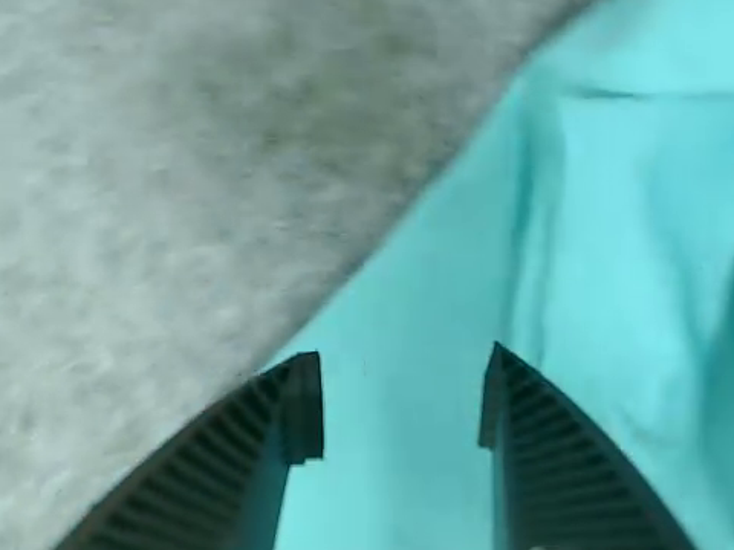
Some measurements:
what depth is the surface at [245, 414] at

4.4 inches.

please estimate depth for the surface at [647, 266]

6.3 inches.

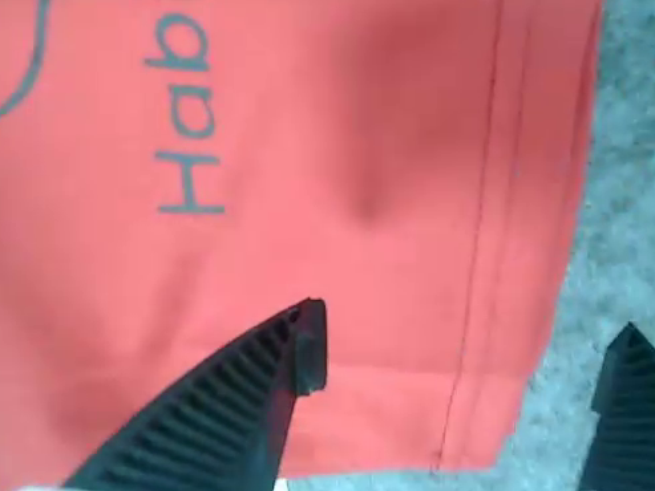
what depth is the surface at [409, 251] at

6.6 inches.

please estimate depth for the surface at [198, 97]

5.9 inches.

